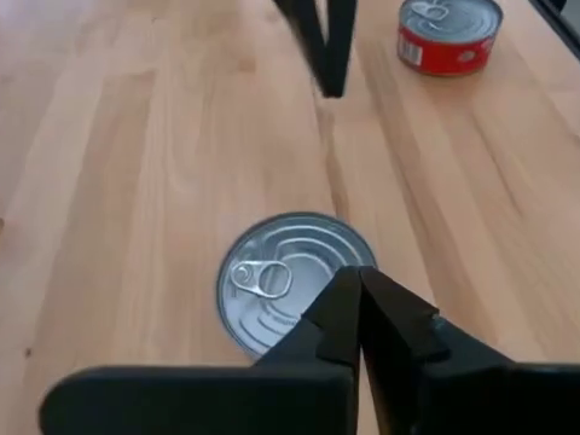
Depth of the spot at pixel (349, 25) from the viewer? In centimetres, please. Answer in JSON. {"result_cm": 15.7}
How far into the scene is the spot at pixel (452, 170), counting from the camera? In centimetres, please. Answer in JSON. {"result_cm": 27.0}
From the viewpoint of this shot, is the spot at pixel (444, 324) under 5 cm away? Answer in JSON. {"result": false}
Report the point-to-point distance between the spot at pixel (308, 338) and the spot at pixel (444, 324). In centimetres, please. Answer in JSON. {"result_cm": 2.5}
The spot at pixel (349, 25) from the spot at pixel (354, 161), distance? In centimetres, please. Answer in JSON. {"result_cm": 13.5}
Which has more distance from the camera: the spot at pixel (308, 338) or the spot at pixel (294, 42)? Answer in JSON. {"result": "spot at pixel (294, 42)"}
What's the distance to the spot at pixel (166, 138) from the camera position? In centimetres, please. Answer in JSON. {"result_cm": 32.1}
